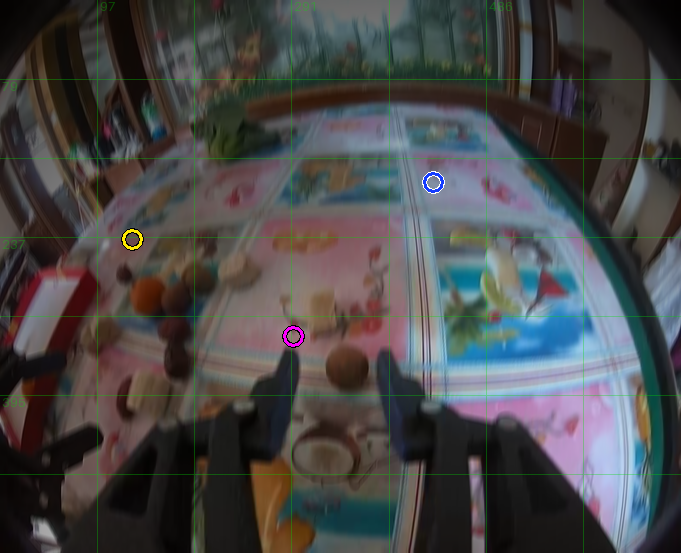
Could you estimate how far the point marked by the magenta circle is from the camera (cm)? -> 15.3 cm
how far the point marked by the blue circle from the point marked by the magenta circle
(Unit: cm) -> 20.6 cm
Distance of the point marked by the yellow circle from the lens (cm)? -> 27.3 cm
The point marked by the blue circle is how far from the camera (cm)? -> 24.3 cm
